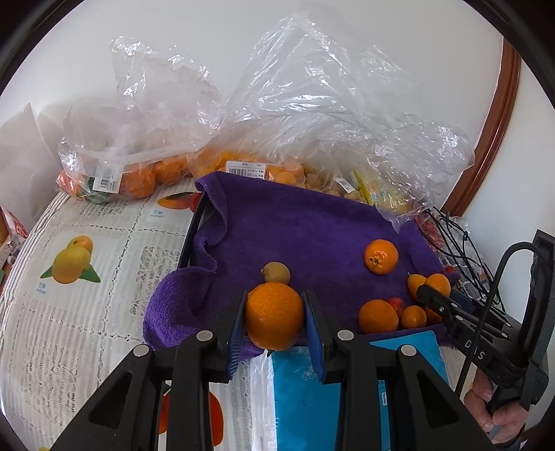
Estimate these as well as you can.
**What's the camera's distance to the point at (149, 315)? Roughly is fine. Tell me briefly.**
Approximately 130 mm.

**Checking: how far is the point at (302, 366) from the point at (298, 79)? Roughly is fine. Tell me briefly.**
roughly 186 mm

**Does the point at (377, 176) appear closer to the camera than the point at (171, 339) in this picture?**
No

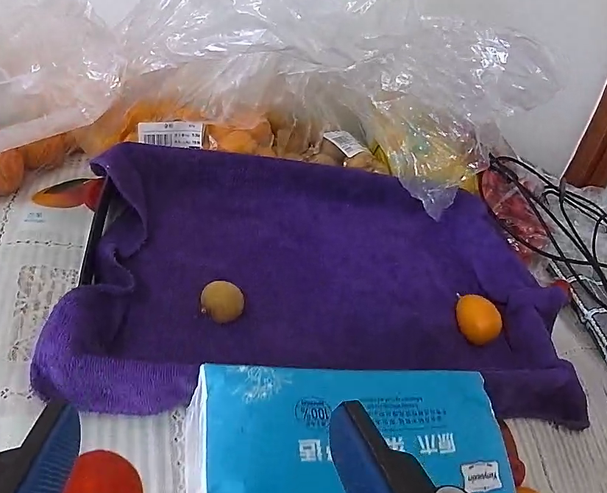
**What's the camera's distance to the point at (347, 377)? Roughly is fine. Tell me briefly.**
Approximately 202 mm.

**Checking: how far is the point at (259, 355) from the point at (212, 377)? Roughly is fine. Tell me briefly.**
roughly 80 mm

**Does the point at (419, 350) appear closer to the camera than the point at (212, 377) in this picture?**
No

